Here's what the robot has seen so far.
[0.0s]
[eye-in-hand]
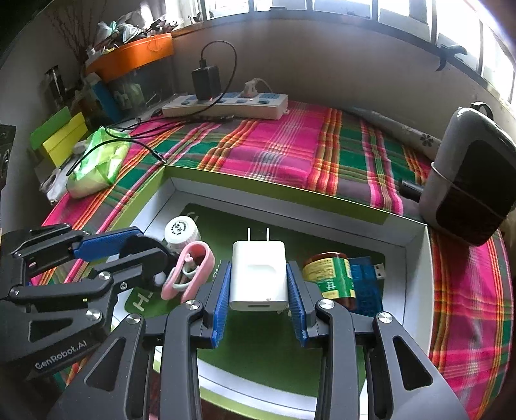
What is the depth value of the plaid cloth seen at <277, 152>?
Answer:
Roughly 23.7cm.
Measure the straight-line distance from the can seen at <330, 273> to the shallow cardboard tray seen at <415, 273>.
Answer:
Roughly 8.1cm.
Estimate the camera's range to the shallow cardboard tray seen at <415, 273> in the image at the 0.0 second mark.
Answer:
Roughly 11.1cm.
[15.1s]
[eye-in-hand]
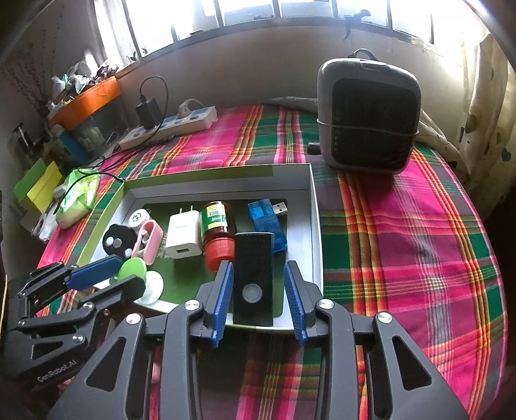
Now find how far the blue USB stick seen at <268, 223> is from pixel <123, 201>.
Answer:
Roughly 20.1cm.
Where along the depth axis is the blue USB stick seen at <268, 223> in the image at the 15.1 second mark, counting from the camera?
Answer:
Roughly 16.7cm.
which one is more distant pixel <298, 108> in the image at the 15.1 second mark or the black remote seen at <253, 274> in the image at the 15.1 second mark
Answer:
Pixel <298, 108> in the image at the 15.1 second mark.
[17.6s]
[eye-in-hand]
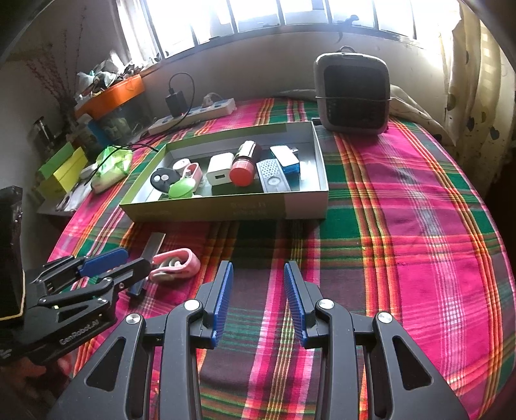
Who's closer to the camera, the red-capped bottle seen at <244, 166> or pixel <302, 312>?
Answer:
Pixel <302, 312>.
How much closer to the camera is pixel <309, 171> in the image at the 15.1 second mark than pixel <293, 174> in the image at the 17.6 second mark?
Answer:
4.6cm.
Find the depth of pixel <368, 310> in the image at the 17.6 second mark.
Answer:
Roughly 11.5cm.
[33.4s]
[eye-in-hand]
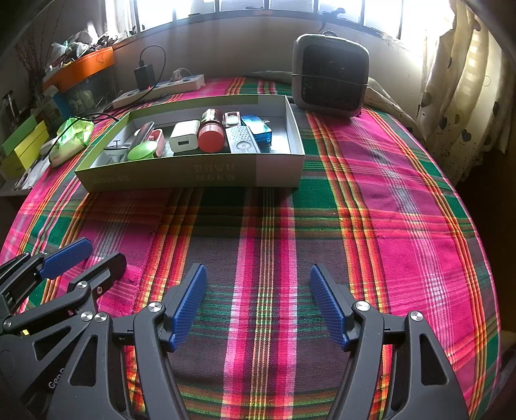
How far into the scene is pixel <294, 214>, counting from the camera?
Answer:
Roughly 15.2cm.
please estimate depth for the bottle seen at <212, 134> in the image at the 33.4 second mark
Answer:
Roughly 18.1cm.
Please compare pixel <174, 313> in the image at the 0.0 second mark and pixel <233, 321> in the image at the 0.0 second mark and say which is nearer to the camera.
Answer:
Pixel <174, 313> in the image at the 0.0 second mark.
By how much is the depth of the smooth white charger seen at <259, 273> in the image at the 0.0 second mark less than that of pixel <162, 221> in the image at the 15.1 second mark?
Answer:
10.4cm.
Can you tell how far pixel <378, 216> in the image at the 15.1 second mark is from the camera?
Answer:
Roughly 17.2cm.
